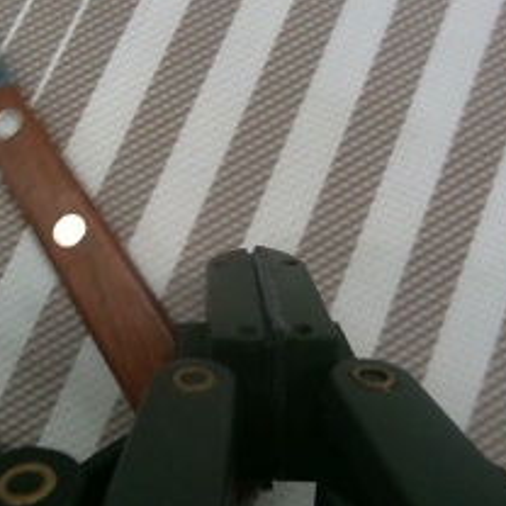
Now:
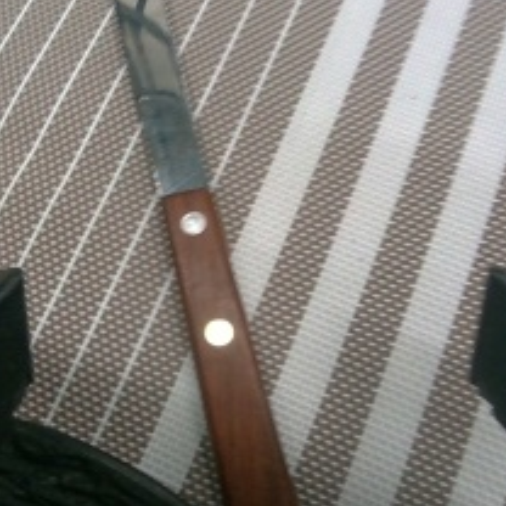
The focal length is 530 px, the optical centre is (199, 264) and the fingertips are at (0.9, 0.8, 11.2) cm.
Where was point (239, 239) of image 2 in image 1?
[75, 135]
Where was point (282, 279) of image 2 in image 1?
[135, 173]
